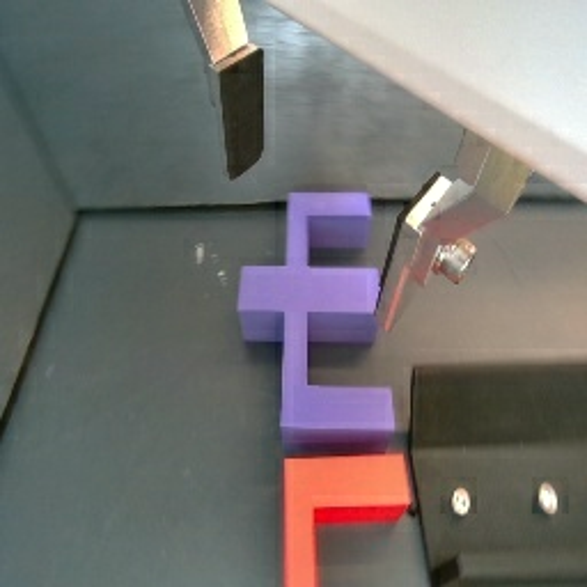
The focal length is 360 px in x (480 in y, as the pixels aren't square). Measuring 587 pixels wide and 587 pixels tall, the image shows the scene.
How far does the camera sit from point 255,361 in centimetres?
26.5

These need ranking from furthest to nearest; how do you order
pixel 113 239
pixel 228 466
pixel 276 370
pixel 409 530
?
pixel 113 239, pixel 276 370, pixel 228 466, pixel 409 530

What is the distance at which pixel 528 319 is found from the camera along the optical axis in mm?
276

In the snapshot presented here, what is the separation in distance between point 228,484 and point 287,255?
127mm

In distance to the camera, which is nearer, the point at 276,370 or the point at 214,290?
the point at 276,370

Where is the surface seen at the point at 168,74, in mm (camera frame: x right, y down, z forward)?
(-106, -149, 320)

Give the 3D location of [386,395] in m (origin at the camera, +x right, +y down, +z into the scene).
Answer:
(0.061, 0.045, 0.218)

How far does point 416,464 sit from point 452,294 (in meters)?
0.12

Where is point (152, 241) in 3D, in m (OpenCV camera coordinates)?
(-0.121, -0.037, 0.324)

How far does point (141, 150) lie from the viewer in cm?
32.8

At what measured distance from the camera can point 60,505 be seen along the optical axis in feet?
0.73

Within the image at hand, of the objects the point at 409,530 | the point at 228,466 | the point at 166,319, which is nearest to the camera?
the point at 409,530

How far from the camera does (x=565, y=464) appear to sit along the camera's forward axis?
0.717 feet

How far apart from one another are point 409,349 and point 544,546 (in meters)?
0.11

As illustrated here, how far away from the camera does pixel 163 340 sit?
0.28 metres

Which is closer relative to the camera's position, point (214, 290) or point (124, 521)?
point (124, 521)

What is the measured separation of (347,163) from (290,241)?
9.4 centimetres

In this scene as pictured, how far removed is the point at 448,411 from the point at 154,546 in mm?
187

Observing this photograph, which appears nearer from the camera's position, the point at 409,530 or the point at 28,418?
the point at 409,530

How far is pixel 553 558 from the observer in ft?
0.53

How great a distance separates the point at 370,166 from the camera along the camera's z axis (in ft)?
1.08

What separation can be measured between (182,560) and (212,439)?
56 millimetres

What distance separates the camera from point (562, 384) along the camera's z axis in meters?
0.22
